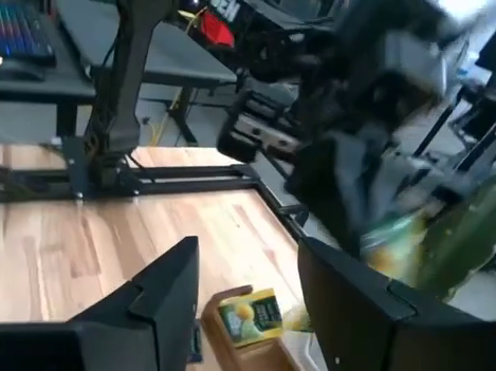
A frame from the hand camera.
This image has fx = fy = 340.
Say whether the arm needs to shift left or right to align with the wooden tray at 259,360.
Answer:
Right
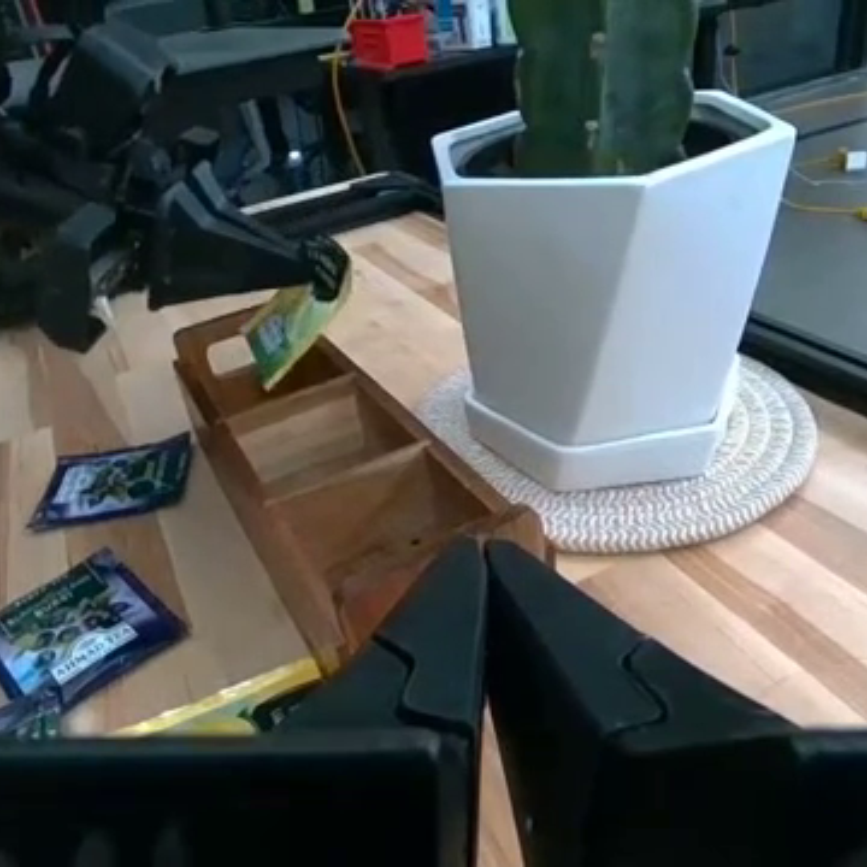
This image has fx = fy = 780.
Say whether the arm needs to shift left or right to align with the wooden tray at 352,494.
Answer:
Left
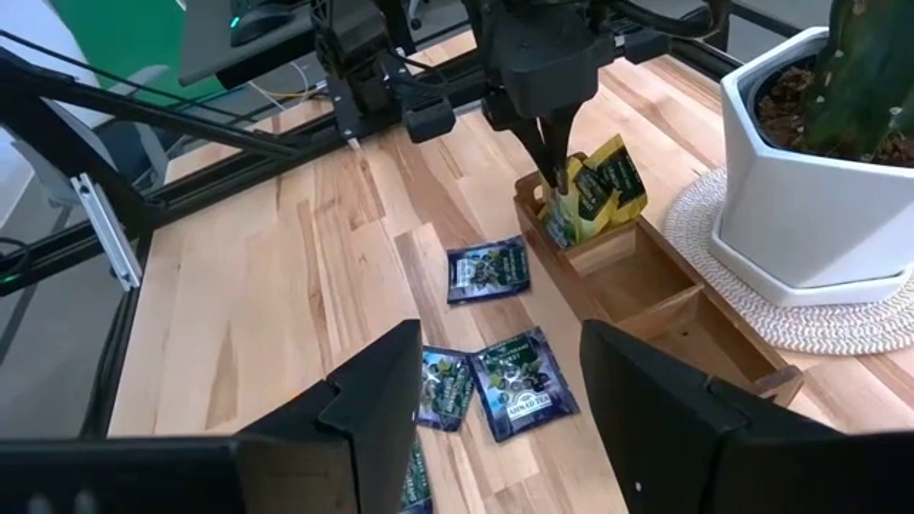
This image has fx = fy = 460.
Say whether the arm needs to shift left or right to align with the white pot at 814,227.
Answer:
Right
